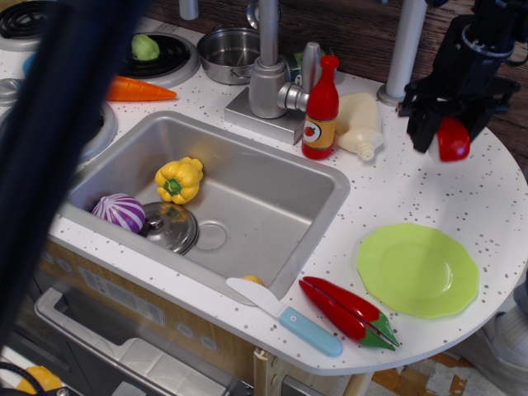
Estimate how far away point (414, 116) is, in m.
0.424
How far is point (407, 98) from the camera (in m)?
0.412
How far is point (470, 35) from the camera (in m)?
0.377
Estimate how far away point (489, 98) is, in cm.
42.4
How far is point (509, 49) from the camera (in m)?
0.372
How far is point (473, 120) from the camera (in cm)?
43.5
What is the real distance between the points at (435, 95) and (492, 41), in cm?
5.7
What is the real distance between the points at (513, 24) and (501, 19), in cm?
0.9
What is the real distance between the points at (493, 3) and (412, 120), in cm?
12.1
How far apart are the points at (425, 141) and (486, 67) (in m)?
0.079
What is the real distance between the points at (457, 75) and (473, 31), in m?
0.036
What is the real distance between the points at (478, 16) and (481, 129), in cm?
10.7
